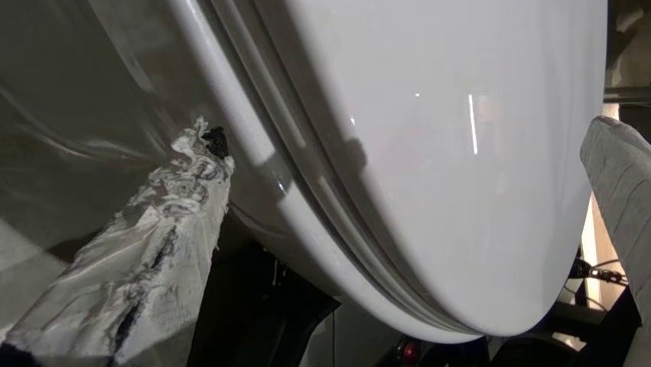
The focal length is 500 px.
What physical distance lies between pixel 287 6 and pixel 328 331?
366mm

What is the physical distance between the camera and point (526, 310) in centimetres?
32.2

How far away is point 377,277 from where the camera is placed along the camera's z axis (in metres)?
0.258

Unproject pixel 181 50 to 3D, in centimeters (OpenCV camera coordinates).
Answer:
(-5.4, -5.0, 19.2)

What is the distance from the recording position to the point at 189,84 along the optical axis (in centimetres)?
20.5

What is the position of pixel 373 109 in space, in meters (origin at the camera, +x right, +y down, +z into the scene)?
(0.020, -0.030, 0.199)

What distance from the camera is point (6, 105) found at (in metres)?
0.529

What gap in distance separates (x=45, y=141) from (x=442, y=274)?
476mm

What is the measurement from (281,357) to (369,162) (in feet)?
0.996

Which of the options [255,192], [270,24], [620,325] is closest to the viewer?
[270,24]

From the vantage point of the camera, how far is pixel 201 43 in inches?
7.32

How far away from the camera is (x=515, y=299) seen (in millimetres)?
311

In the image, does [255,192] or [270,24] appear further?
[255,192]

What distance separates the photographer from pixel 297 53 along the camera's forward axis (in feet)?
0.580

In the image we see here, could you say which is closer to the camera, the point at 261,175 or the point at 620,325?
the point at 261,175

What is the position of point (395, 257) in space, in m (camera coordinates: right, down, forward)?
(0.034, 0.035, 0.236)

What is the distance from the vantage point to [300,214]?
23.2 cm

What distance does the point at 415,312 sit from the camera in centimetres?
28.1

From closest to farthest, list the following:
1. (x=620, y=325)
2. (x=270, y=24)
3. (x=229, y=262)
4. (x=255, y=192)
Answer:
(x=270, y=24)
(x=255, y=192)
(x=620, y=325)
(x=229, y=262)

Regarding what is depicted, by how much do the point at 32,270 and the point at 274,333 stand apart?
0.880ft

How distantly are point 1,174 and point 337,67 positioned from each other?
0.479 meters

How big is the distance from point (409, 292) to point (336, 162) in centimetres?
9.5

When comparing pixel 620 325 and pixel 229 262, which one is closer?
pixel 620 325
